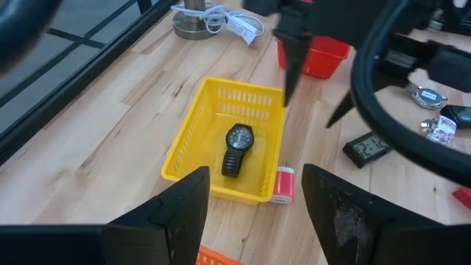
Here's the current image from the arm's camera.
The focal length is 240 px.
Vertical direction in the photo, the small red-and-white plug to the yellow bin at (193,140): up.
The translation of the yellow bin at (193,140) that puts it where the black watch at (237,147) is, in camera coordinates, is 0.054 metres right, 0.009 metres down and 0.005 metres forward.
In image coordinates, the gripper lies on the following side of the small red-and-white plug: left.
